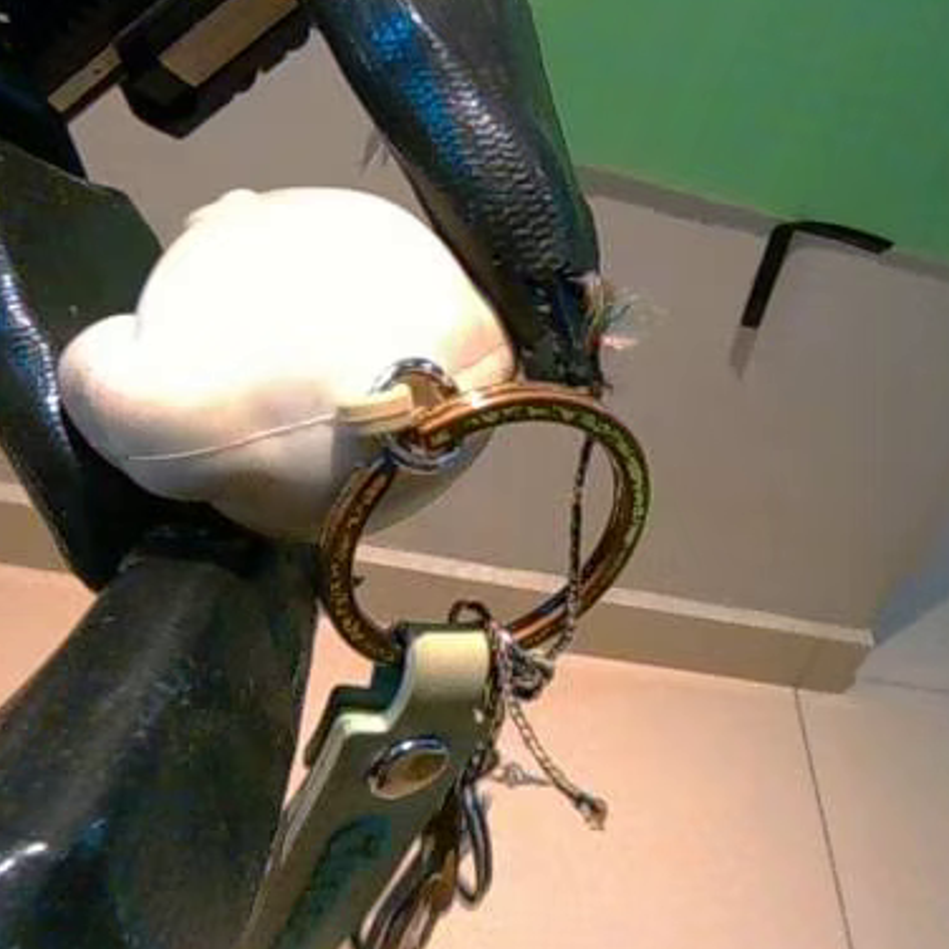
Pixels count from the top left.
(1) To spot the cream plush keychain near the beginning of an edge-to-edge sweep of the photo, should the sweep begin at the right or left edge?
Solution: left
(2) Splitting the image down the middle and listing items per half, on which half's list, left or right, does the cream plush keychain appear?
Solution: left
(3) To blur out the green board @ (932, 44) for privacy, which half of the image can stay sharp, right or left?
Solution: left
